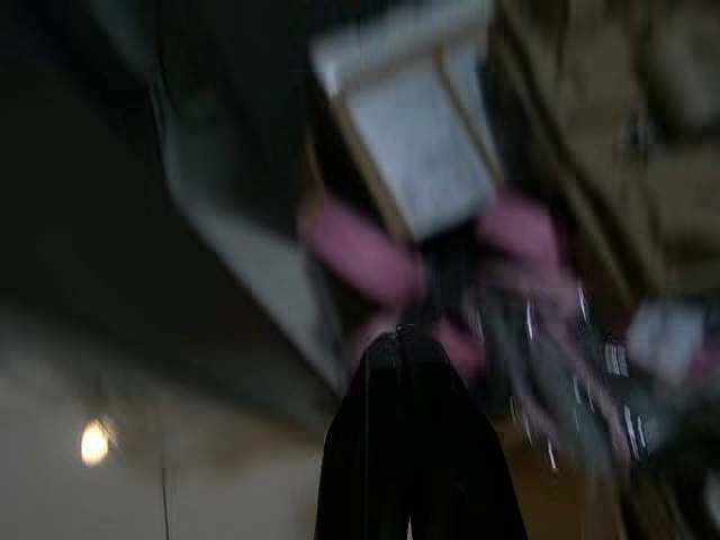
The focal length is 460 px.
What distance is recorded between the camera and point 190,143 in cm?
82.6

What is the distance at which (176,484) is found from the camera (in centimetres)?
78.5

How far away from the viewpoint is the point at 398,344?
92mm

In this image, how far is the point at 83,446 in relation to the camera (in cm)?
80.8

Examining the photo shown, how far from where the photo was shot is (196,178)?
33.65 inches

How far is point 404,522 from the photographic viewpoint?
0.07 m

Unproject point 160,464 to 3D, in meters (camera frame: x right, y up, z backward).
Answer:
(-0.355, -0.353, -0.805)

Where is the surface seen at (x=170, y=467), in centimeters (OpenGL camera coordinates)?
(-33.5, -35.7, -80.1)

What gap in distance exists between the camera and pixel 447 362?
3.46 inches

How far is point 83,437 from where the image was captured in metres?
0.81

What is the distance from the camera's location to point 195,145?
829 mm
